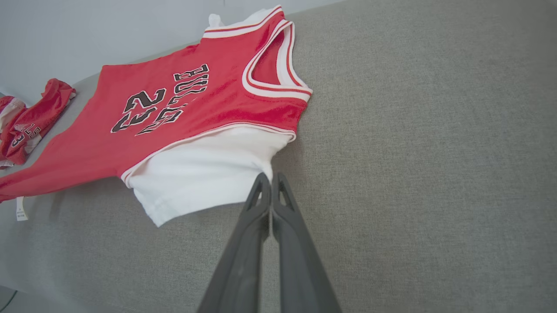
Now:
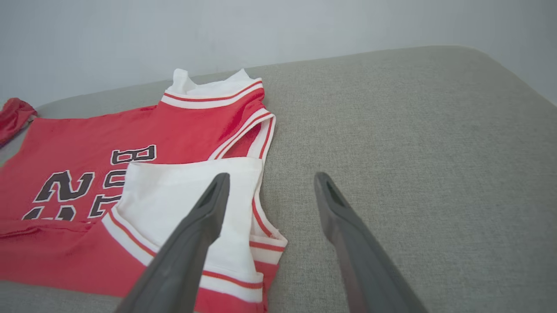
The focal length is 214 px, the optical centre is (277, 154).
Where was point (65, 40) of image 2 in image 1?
out of view
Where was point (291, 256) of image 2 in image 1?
[315, 185]
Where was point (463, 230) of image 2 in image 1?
[468, 155]
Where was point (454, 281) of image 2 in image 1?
[456, 196]
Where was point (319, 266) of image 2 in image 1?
[339, 190]
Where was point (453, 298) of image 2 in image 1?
[454, 209]
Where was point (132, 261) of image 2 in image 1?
hidden
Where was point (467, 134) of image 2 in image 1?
[484, 68]
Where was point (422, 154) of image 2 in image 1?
[436, 91]
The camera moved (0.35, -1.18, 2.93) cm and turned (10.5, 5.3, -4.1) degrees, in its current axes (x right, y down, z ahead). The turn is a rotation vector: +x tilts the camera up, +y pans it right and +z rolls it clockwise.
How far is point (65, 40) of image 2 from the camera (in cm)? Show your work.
Same point in image 1: out of view, so can't triangulate
Estimated depth ≈ 55.6 cm
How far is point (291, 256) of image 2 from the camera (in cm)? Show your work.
Same point in image 1: (315, 185)
Lens distortion: small
Without the rotation = (315, 185) rotated by (-10.5, -5.3, 4.1) degrees = (292, 228)
Disparity in y = 228 − 256 = -28 px
Pixels from centre = 228 − 154 = 74 px
Depth = (focal length × move down − pixels from centre × move ahead) / disparity = (214 × (-1.18) − 74 × 2.93) / (-28) = (-252.52 − 216.82) / (-28) = -469.34 / (-28) = 16.8 cm
